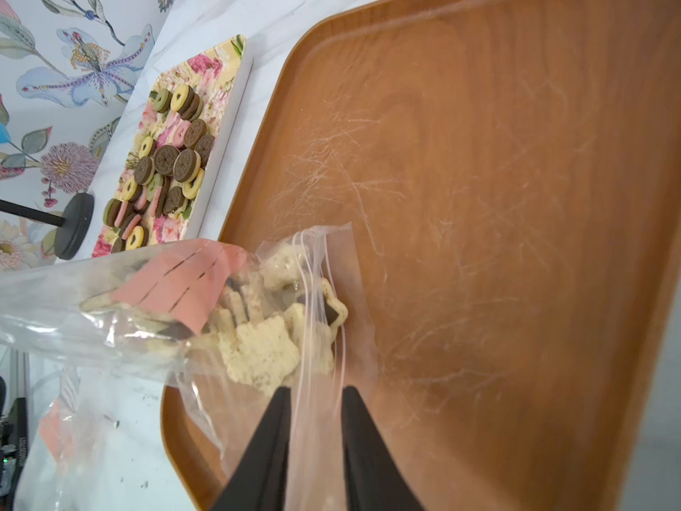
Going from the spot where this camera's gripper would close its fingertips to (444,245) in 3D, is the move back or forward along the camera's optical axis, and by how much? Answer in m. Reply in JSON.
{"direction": "forward", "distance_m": 0.039}

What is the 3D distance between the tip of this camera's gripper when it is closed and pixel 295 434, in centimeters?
1.5

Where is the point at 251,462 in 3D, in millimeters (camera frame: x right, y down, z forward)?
(-21, 44, 65)

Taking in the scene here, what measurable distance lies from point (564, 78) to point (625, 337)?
98mm

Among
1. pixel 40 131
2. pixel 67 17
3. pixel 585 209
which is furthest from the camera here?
pixel 40 131

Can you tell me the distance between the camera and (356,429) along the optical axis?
0.248 feet

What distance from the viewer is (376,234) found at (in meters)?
0.154

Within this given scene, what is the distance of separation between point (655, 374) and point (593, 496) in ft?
0.129

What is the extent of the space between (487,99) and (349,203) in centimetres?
8.2

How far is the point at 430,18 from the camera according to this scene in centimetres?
17.0

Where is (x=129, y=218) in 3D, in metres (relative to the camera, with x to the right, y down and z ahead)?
(-0.233, -0.038, 0.294)

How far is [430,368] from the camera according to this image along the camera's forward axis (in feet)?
0.420

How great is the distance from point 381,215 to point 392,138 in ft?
0.142

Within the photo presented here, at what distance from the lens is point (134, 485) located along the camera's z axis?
8.53 inches

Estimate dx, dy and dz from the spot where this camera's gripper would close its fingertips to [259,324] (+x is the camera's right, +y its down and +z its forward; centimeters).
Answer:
(-2.5, -2.2, 1.6)

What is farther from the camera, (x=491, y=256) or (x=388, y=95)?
(x=388, y=95)

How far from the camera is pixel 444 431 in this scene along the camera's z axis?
0.121 meters

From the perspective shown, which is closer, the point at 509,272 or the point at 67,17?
the point at 509,272

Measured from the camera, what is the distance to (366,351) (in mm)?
143

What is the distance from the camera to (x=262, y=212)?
0.208 meters

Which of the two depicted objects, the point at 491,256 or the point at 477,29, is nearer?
the point at 491,256

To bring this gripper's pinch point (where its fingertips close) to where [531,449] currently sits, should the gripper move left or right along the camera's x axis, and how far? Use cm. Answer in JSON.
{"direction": "right", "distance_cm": 7.3}

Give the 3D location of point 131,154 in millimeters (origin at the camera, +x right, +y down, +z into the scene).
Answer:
(-284, -128, 360)

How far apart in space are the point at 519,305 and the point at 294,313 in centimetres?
8.8

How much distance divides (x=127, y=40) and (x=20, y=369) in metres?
0.572

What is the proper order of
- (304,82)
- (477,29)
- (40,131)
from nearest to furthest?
(477,29) → (304,82) → (40,131)

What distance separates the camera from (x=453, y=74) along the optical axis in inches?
6.05
